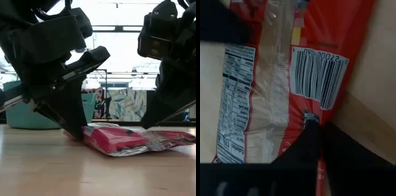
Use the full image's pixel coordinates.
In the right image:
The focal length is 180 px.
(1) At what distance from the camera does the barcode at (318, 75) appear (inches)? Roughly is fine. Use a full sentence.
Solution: The barcode at (318, 75) lies at roughly 4 in from the camera.
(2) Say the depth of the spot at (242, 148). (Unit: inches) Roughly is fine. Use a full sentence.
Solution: The spot at (242, 148) appears at a camera distance of 5 in.
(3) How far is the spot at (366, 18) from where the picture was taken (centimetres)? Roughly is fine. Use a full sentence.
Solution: Seen from the camera, the spot at (366, 18) lies at a depth of 8 cm.
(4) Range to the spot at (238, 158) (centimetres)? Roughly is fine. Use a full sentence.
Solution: Along the camera's viewing axis, the spot at (238, 158) is 14 cm out.
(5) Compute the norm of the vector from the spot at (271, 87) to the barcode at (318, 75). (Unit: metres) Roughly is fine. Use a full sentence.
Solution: From the spot at (271, 87) to the barcode at (318, 75) it is 0.03 m.
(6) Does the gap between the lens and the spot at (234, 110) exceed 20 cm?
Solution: no
